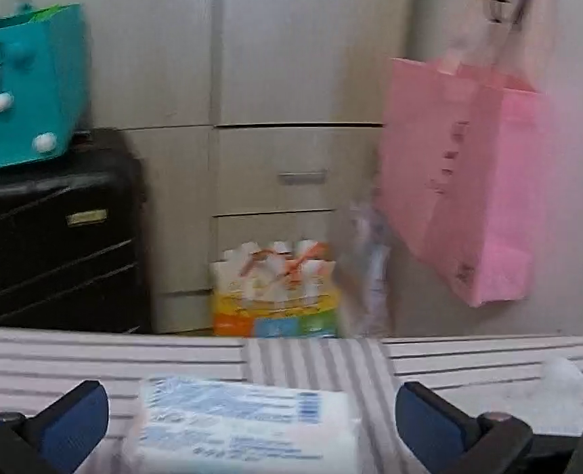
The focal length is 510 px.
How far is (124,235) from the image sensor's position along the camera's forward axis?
71.4cm

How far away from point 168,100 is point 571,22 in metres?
0.647

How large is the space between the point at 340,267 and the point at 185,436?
35.00 inches

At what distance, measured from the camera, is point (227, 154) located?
92.8cm

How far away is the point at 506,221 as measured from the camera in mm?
543

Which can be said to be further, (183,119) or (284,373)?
(183,119)

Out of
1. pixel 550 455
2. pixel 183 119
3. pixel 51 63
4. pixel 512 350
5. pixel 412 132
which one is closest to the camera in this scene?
pixel 550 455

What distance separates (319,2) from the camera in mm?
817

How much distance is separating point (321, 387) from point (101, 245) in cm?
56.8

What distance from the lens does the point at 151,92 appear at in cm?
82.5

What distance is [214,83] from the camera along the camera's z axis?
0.849 metres

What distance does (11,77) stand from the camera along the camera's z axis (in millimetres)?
566

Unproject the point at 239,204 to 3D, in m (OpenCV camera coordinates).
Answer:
(-0.102, -0.065, 0.992)

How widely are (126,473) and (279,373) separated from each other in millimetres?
85

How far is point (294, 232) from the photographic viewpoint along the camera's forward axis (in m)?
1.063

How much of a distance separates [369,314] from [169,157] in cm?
48.6

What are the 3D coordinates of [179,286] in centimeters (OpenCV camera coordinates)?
(-23.9, 10.4, 105.7)

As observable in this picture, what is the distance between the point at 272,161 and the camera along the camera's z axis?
96.1 centimetres

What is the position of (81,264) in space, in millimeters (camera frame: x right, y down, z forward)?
(-312, 38, 707)

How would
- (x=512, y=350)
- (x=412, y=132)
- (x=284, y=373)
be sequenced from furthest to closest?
(x=412, y=132) → (x=512, y=350) → (x=284, y=373)

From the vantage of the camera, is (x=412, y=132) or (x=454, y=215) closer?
(x=454, y=215)

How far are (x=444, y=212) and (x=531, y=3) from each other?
294 mm

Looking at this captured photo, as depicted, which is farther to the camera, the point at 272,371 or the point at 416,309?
the point at 416,309
